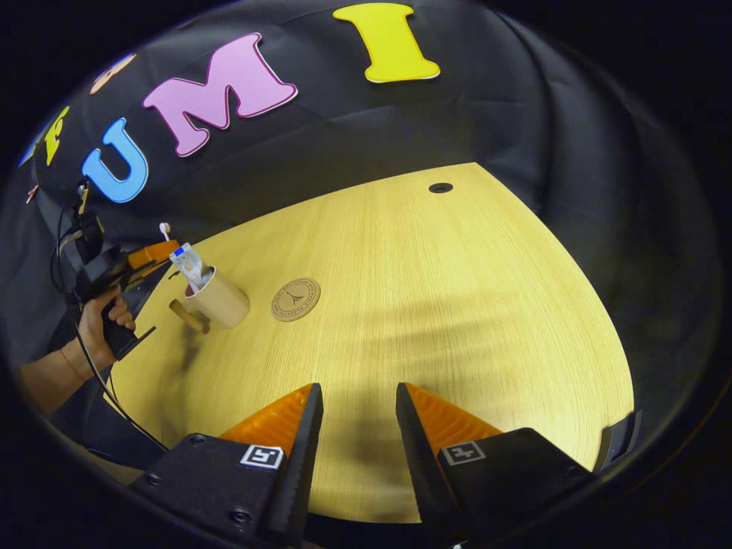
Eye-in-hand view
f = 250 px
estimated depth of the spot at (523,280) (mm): 268
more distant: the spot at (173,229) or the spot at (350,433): spot at (173,229)
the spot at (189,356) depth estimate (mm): 353
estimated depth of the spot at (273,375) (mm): 279
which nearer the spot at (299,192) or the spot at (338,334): spot at (338,334)
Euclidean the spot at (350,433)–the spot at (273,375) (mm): 138
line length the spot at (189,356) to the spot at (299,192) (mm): 547
